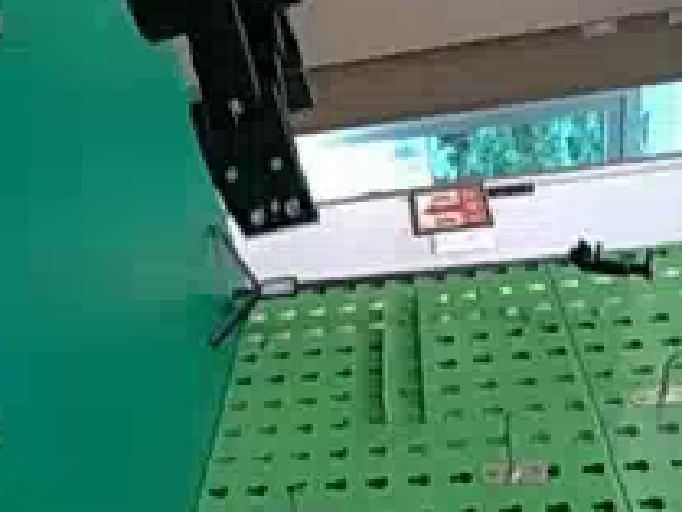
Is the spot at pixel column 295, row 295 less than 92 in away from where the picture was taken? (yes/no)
yes
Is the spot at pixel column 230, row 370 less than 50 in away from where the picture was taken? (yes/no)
yes
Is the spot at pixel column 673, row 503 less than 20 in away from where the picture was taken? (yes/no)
no
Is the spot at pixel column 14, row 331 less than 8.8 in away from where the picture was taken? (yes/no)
no
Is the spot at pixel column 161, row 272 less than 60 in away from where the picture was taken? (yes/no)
yes
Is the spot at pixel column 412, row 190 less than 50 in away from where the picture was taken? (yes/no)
no
